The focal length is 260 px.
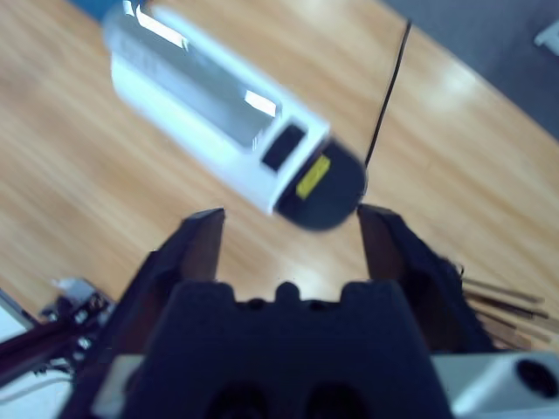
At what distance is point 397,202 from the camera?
0.44m

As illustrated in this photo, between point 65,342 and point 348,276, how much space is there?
1.433ft

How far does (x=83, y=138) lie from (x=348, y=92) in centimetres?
45.3

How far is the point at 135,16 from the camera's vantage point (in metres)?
0.22

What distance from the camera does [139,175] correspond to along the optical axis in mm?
429

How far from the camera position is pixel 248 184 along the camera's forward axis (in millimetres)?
245

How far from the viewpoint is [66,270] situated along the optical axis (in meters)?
0.42

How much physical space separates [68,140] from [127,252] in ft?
0.69

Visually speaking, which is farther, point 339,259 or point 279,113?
point 339,259

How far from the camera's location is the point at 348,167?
272 millimetres

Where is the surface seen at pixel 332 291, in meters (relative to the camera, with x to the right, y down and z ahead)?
(0.077, 0.118, 0.437)

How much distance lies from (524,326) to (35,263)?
843mm

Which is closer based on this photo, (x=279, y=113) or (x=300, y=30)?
(x=279, y=113)

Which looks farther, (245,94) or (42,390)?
(42,390)

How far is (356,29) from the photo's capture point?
44.7cm

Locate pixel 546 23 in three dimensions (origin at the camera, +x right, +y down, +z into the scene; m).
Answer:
(1.357, -1.040, 1.250)

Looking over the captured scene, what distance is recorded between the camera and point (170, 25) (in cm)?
22.3

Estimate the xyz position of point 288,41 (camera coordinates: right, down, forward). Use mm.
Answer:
(3, -309, 443)

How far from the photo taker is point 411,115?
446 mm

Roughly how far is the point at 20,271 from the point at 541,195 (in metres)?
0.91
